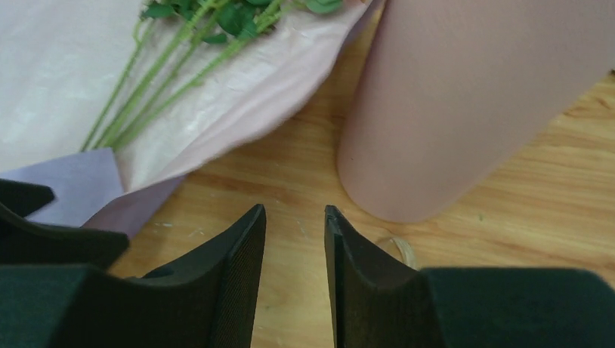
Of the spot at pixel [424, 184] and the spot at pixel [144, 148], the one with the larger depth is the spot at pixel [144, 148].
The depth of the spot at pixel [84, 10] is 0.428 m.
Depth-wise, the spot at pixel [23, 188] exceeds the spot at pixel [489, 59] by 0.100 m.
In terms of distance to the camera, between the spot at pixel [587, 146] and the spot at pixel [415, 47] the larger belongs to the spot at pixel [587, 146].
